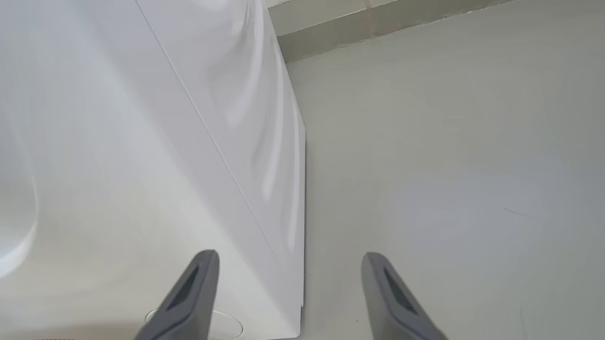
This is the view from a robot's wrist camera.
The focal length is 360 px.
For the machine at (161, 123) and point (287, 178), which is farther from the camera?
It would be point (287, 178).
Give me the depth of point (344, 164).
Point (344, 164) sits about 0.608 m away.
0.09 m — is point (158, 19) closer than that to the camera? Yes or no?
No
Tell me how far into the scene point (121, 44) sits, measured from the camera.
It's roughly 0.184 m from the lens.
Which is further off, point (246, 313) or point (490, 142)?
Point (490, 142) is the farther one.
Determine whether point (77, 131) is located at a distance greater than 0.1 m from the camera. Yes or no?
Yes
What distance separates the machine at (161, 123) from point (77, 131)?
Estimated: 0.046 m.
